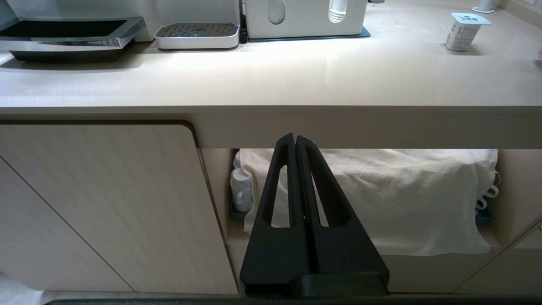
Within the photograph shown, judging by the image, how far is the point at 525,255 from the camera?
826 millimetres

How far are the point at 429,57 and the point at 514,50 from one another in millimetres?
199

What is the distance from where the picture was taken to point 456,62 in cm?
56.4

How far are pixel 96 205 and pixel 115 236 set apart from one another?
0.497 ft

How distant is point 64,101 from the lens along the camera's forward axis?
485 millimetres

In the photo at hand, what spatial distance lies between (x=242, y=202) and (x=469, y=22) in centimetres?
68.2

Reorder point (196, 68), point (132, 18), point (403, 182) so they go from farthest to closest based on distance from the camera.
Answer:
1. point (403, 182)
2. point (132, 18)
3. point (196, 68)

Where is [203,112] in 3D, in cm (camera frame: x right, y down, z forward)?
(-11.8, -7.3, 47.5)

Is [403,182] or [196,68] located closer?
[196,68]

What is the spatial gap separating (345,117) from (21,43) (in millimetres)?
641

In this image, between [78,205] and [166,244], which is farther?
[166,244]

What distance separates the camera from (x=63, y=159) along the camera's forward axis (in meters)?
0.56

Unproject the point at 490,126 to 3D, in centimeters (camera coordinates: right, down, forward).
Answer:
(38.4, -4.9, 47.6)

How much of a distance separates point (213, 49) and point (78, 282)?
1.05 m

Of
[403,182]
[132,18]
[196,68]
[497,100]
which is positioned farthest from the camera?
[403,182]

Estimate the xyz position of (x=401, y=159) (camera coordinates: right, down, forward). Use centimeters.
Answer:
(37.4, 1.4, 78.9)

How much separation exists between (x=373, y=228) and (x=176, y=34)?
744mm

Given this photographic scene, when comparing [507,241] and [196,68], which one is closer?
[196,68]

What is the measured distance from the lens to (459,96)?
0.47m

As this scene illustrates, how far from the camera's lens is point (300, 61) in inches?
22.81

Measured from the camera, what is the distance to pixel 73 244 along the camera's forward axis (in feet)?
2.72

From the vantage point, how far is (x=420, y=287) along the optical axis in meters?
1.03

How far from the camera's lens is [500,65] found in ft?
1.81
